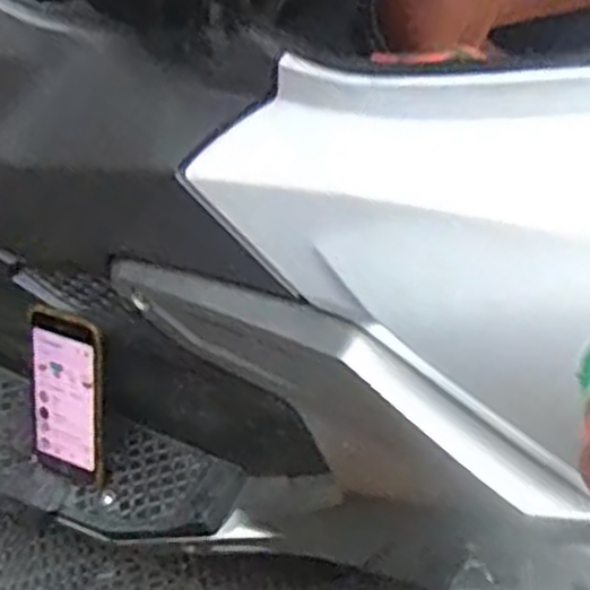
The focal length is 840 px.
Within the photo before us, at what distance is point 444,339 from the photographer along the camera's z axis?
0.394 m

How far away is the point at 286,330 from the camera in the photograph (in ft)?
1.510

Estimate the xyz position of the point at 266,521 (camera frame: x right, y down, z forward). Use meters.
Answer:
(-0.021, 0.169, 0.610)

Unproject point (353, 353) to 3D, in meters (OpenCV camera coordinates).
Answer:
(0.030, 0.030, 0.427)

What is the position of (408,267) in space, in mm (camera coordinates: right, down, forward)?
(52, -11, 383)

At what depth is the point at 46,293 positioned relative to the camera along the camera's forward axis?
0.648 metres

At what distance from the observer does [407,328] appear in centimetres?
40.3

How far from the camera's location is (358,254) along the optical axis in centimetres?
39.2

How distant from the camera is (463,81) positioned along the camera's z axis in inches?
13.38

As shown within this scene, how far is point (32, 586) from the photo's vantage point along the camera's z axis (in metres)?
0.889

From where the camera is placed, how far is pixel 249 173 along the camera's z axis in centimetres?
42.6

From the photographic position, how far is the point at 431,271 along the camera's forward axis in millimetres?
376

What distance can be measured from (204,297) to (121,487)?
0.757 feet
